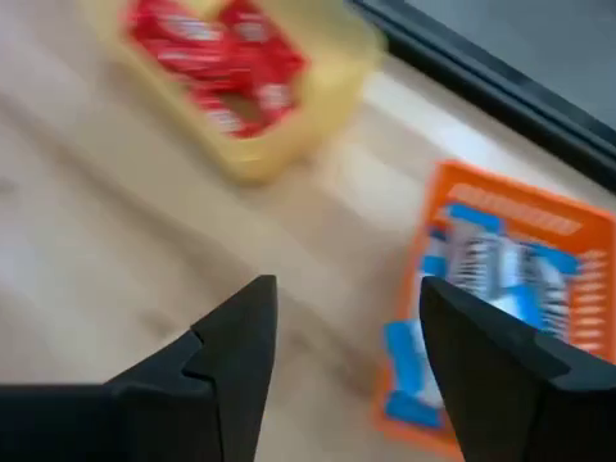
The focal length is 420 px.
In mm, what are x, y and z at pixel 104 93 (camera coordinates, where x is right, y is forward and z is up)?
(-152, 314, 103)

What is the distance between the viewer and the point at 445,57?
333mm

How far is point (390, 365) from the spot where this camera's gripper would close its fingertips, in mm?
100

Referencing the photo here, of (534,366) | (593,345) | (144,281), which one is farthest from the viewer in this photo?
(144,281)

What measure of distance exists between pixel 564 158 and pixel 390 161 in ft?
0.45

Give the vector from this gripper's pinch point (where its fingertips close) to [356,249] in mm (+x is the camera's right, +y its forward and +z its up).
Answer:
(18, 168, 6)

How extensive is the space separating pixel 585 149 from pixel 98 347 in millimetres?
356

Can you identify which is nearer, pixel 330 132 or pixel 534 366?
pixel 534 366

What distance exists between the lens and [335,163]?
0.994 feet

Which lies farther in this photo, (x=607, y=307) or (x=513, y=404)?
(x=607, y=307)

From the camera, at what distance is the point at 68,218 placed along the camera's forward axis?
27.3 cm

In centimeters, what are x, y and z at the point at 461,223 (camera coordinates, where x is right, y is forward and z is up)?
(9.4, 25.2, 0.4)

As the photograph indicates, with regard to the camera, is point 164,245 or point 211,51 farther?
point 211,51

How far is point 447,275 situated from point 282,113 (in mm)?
157

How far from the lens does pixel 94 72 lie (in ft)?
1.05

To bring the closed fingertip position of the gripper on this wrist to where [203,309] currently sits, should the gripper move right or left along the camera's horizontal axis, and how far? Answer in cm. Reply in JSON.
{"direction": "left", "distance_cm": 7.7}

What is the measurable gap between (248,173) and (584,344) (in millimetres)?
217

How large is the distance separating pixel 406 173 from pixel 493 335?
24.1 cm

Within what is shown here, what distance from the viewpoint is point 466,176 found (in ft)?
0.80

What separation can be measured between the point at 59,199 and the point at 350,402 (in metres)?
0.23

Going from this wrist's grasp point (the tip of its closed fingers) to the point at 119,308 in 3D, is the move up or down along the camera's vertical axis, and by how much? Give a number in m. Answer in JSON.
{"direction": "down", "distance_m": 0.028}

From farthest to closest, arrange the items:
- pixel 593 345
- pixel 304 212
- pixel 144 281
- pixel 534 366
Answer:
pixel 304 212
pixel 144 281
pixel 593 345
pixel 534 366

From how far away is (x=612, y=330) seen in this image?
210 mm

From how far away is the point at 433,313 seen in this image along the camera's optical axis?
0.10 m

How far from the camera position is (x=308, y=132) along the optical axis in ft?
0.90

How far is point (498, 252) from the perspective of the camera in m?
0.24

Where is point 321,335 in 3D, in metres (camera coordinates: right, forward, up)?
(0.008, 0.254, -0.063)
